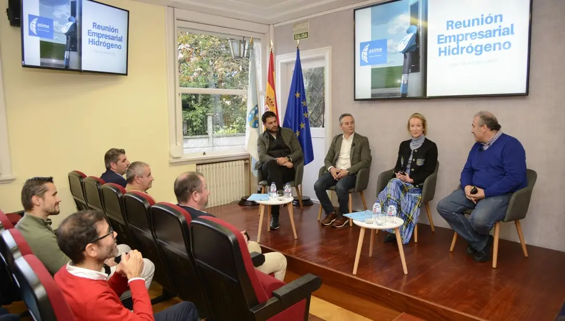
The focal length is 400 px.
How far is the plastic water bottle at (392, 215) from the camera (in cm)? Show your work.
Endpoints: (392, 204), (391, 223)
Actual size: about 15.1 cm
Size in pixels = sqrt((392 - 391)^2 + (223 - 204)^2) = 19 px
Depth = focal length * actual size / size in pixels = 400 * 15.1 / 19 = 317.9 cm
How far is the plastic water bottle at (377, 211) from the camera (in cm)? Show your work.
Endpoints: (377, 201), (377, 224)
Actual size: about 18.2 cm
Size in pixels = 224 - 201 = 23 px
Depth = focal length * actual size / size in pixels = 400 * 18.2 / 23 = 316.5 cm
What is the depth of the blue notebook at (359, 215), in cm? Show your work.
Endpoints: (344, 216), (372, 211)
Actual size: about 23.0 cm
Size in pixels = sqrt((372 - 344)^2 + (216 - 211)^2) = 28 px
Depth = focal length * actual size / size in pixels = 400 * 23.0 / 28 = 328.6 cm
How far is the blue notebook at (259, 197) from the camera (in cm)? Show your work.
Endpoints: (247, 198), (269, 198)
Actual size: about 21.3 cm
Size in pixels = 269 - 247 = 22 px
Depth = focal length * actual size / size in pixels = 400 * 21.3 / 22 = 387.3 cm
